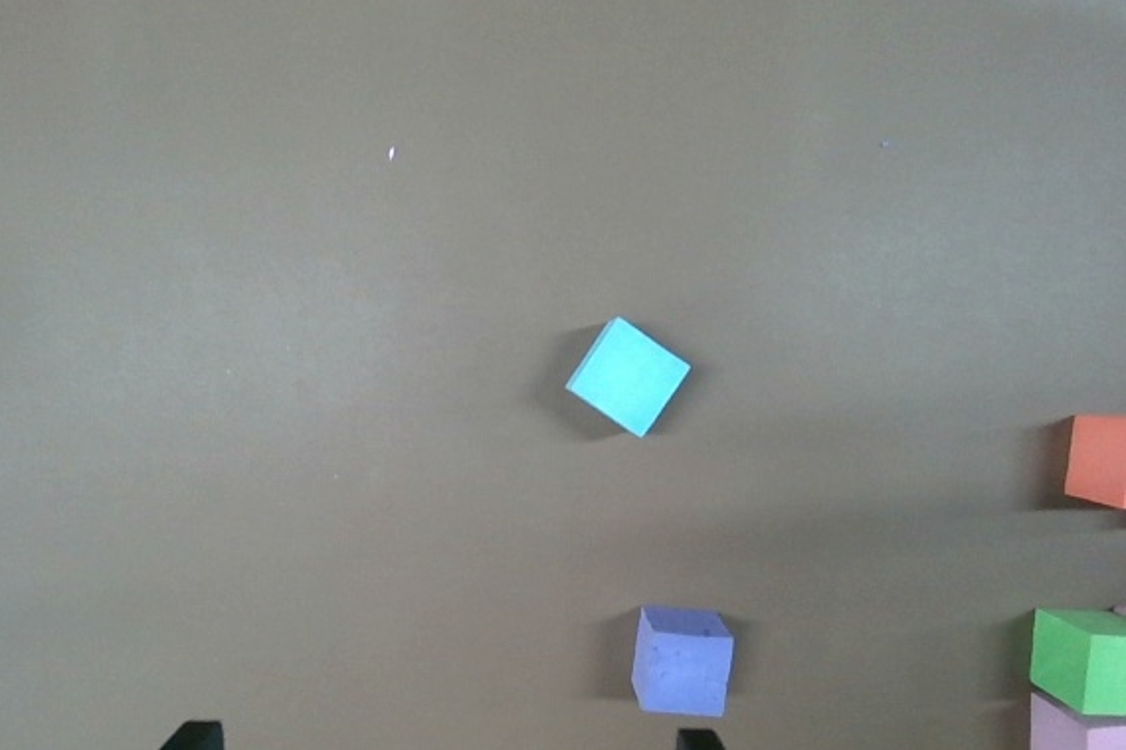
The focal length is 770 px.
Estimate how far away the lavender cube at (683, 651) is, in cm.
57.2
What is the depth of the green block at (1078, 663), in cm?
58.7
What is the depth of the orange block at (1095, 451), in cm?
56.2
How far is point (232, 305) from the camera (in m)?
0.58
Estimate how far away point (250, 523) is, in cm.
60.9
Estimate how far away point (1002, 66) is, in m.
0.54
